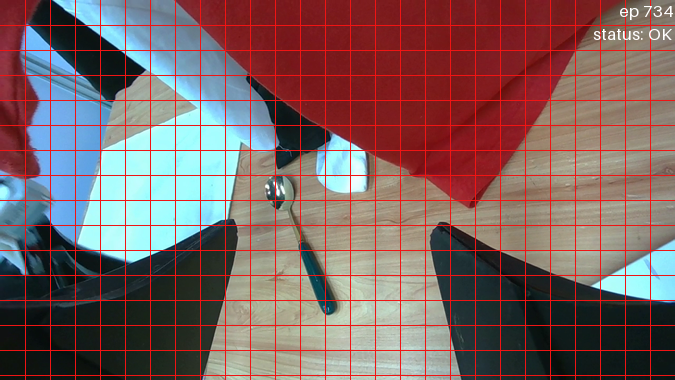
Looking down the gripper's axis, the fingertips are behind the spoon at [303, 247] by 110mm.
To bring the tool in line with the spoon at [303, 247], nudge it left.
